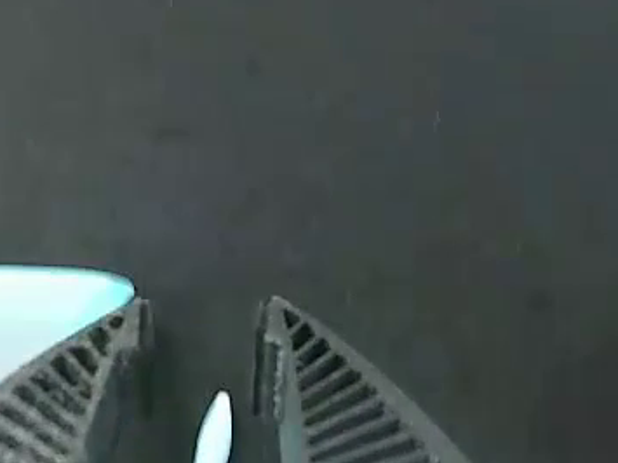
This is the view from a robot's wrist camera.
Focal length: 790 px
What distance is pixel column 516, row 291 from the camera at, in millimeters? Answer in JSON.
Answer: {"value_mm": 302}
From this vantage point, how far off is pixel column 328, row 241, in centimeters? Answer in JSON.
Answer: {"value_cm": 31.3}
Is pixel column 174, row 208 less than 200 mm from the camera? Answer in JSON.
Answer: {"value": false}
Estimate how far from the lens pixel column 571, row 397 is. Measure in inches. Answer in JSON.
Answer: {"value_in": 11.2}
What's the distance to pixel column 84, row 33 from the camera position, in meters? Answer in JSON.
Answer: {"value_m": 0.367}
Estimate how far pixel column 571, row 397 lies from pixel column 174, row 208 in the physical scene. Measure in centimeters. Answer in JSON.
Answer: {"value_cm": 16.2}
